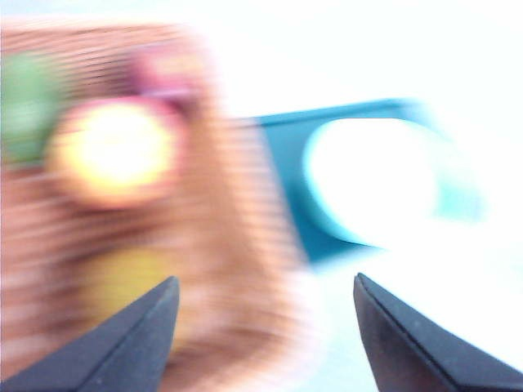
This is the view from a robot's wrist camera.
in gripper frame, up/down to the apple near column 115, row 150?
0.7 in up

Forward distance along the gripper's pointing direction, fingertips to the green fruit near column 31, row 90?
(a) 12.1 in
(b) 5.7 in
b

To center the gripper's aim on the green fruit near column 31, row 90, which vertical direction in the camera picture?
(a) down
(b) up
b

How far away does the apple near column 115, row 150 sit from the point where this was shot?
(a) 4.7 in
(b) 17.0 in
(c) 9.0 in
c

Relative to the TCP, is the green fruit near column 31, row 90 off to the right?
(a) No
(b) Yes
a

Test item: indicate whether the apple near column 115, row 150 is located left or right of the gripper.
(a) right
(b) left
b

